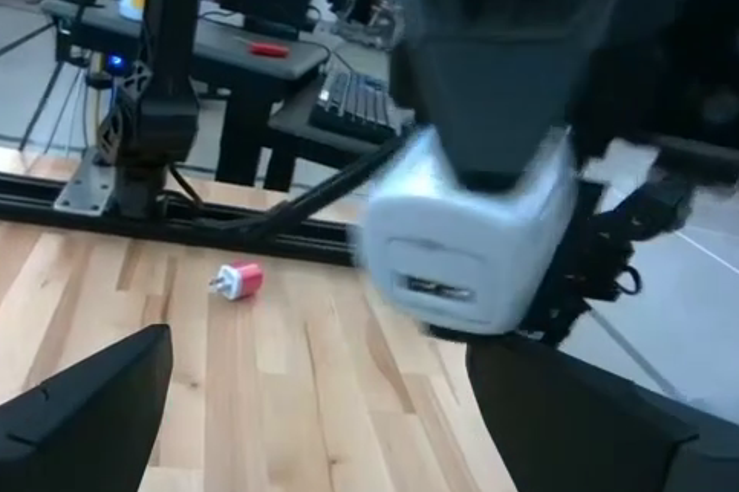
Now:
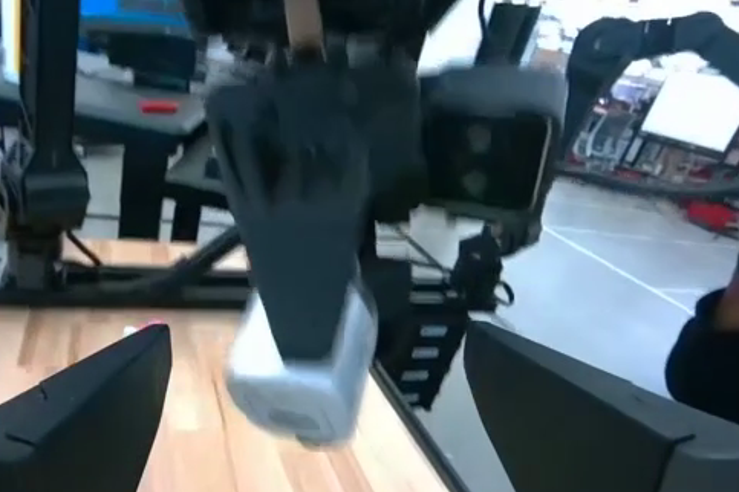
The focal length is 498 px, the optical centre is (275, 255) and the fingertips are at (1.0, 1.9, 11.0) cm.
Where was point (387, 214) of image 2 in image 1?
[586, 135]
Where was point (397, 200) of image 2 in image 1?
[607, 113]
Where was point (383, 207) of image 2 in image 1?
[589, 115]
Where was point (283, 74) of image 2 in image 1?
out of view
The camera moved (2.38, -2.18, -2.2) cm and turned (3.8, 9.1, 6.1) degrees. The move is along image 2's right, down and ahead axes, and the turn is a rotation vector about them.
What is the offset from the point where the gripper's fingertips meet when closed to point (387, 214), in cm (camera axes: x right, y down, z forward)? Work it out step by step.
In image 1: (586, 135)
Lens distortion: small
Without the rotation = (586, 135) rotated by (-3.8, -9.1, -6.1) degrees = (471, 152)
Parallax in x = 471 - 387 = 84 px
Pixels from centre = 471 - 275 = 196 px
Depth = (focal length * move right - pixels from centre * move ahead) / parallax = (498 * 2.38 - 196 * (-2.2)) / 84 = (1185.24 - (-431.2)) / 84 = 1616.44 / 84 = 19.2 cm
Right of the camera = (x - centre x) * depth / focal length = (387 - 275) * 19.2 / 498 = 4.3 cm
Down from the camera = (y - centre y) * depth / focal length = (214 - 255) * 19.2 / 498 = -1.6 cm
Offset = (right, down, depth) - fingertips = (4.3, -1.6, 19.2) - (1.0, 1.9, 11.0) = (3.3, -3.5, 8.2) cm
Between the fingers? no
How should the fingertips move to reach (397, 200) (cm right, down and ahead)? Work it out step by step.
In image 1: (607, 113)
Lens distortion: small
Without the rotation = (607, 113) rotated by (-3.8, -9.1, -6.1) degrees = (485, 131)
Parallax in x = 485 - 397 = 88 px
Pixels from centre = 485 - 275 = 210 px
Depth = (focal length * move right - pixels from centre * move ahead) / parallax = (498 * 2.38 - 210 * (-2.2)) / 88 = (1185.24 - (-462)) / 88 = 1647.24 / 88 = 18.7 cm
Right of the camera = (x - centre x) * depth / focal length = (397 - 275) * 18.7 / 498 = 4.6 cm
Down from the camera = (y - centre y) * depth / focal length = (200 - 255) * 18.7 / 498 = -2.1 cm
Offset = (right, down, depth) - fingertips = (4.6, -2.1, 18.7) - (1.0, 1.9, 11.0) = (3.6, -4.0, 7.7) cm
Between the fingers? no
